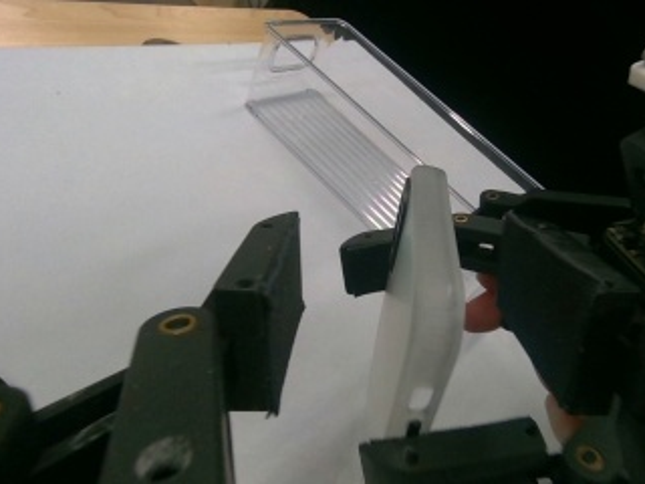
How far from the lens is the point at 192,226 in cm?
27.9

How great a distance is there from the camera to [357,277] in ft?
0.555

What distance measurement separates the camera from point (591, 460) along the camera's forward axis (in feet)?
0.250

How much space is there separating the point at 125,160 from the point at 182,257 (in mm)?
83

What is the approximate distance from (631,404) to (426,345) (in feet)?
0.117

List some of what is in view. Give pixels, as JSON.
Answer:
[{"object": "clear ribbed tray", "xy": [353, 152]}]

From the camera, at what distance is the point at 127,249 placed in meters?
0.252

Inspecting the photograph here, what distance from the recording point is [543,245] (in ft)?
0.287

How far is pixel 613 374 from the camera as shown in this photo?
7.6 centimetres

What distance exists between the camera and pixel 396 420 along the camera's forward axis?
88mm

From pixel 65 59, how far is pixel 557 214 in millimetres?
349

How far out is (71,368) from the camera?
0.203m

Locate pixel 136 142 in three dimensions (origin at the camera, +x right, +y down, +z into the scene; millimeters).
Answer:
(-126, -68, 307)

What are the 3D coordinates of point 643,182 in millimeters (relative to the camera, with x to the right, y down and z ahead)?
(105, -19, 134)

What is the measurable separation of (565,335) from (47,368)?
0.208 metres

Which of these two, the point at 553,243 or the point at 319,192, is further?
the point at 319,192

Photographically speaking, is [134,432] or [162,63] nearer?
[134,432]
